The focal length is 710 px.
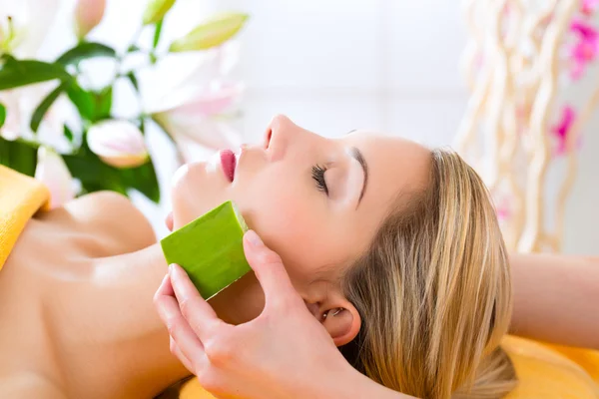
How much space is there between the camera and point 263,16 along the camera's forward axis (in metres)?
2.47

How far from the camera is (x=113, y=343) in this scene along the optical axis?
111 cm

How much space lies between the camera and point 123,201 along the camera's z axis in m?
1.44

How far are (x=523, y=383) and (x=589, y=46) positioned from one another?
1.38 metres

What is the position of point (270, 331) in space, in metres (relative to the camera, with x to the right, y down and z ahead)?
(-0.04, 0.17, 0.92)

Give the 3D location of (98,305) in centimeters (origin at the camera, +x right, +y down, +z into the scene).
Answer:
(-32, 17, 112)

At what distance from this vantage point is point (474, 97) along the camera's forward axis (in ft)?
6.89

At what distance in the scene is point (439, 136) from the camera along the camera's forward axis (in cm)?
262

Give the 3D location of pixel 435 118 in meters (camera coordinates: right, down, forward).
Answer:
(0.50, -0.30, 2.62)

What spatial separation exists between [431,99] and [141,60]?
1050mm

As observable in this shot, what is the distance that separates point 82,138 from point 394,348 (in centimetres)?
83

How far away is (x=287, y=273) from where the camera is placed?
98cm

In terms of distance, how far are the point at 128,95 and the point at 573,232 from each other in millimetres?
1695

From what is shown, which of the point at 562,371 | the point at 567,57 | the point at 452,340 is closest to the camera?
the point at 452,340

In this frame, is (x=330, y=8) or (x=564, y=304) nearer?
(x=564, y=304)

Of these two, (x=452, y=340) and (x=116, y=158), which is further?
(x=116, y=158)

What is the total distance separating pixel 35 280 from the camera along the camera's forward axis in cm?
111

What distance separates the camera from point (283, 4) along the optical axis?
8.11ft

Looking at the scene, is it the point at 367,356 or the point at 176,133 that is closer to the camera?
the point at 367,356

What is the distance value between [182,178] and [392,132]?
1662mm

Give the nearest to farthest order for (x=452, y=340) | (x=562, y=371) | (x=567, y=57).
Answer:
1. (x=452, y=340)
2. (x=562, y=371)
3. (x=567, y=57)

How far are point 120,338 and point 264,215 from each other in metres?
0.32

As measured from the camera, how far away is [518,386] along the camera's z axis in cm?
121
